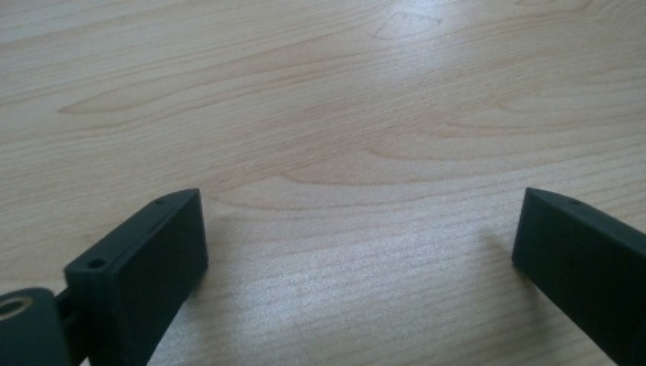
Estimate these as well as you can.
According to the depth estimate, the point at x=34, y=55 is 136 mm from the camera.
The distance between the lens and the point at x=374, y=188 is 105 mm.
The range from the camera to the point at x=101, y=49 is 137 mm.
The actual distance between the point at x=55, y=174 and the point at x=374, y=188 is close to 105 mm.
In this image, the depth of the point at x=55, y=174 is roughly 109 mm.
